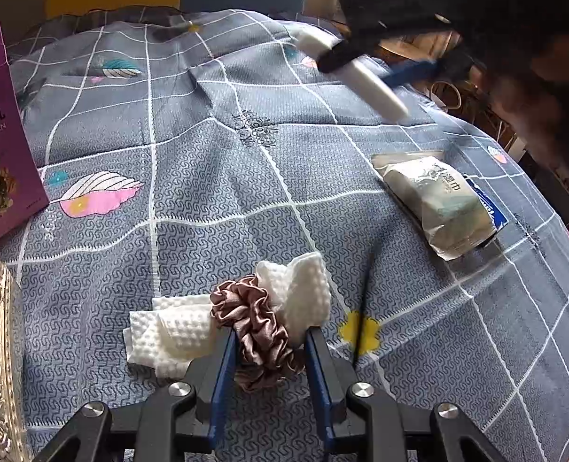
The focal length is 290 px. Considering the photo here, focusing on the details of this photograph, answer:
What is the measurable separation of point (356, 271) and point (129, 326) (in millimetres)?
142

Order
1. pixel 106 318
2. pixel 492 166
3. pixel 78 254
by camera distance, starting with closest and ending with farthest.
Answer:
pixel 106 318
pixel 78 254
pixel 492 166

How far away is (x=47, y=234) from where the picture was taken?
5.87 inches

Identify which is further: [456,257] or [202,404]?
[456,257]

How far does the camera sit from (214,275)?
6.33 inches

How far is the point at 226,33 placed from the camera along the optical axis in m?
0.423

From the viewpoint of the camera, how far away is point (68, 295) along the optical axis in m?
0.129

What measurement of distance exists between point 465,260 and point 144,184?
10.73 inches

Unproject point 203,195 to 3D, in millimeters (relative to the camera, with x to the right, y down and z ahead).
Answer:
(-58, -26, 200)

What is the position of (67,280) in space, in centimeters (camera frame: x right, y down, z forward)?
(-12.9, 2.6, 13.5)

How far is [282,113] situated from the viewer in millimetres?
301

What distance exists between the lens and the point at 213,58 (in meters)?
0.393

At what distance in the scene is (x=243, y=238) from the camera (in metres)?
0.184

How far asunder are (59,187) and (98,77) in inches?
10.71

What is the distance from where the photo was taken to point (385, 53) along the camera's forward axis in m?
0.712

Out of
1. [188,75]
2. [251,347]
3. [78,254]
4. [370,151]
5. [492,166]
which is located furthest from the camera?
[492,166]

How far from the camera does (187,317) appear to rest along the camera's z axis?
12.7 centimetres

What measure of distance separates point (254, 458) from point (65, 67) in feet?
1.740

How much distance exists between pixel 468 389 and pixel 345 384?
0.440 feet

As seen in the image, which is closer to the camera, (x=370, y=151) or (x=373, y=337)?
(x=373, y=337)

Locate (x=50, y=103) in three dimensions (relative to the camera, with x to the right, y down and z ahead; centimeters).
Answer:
(-29.7, -17.7, 25.6)

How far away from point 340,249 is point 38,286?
201 millimetres

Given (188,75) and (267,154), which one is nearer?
(267,154)
